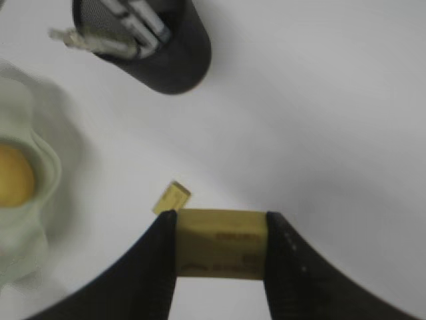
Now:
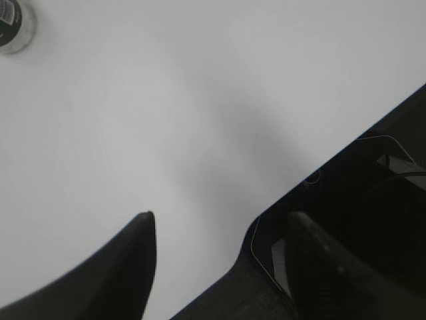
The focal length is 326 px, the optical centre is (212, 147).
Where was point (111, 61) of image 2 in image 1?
out of view
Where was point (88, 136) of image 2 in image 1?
out of view
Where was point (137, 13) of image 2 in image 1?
[187, 291]
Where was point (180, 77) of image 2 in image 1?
out of view
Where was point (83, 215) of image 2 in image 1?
out of view
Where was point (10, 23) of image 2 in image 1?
out of view
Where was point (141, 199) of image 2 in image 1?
out of view
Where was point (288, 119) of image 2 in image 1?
out of view
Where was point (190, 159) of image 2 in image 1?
out of view
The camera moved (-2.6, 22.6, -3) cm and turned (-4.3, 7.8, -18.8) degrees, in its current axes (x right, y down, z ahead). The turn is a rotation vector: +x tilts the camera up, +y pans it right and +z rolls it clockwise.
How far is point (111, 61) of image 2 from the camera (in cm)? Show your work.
Match in image 1: out of view, so can't triangulate
Estimated depth ~ 33.6 cm
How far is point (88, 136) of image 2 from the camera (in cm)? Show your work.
Match in image 1: out of view, so can't triangulate
Estimated depth ~ 33.6 cm
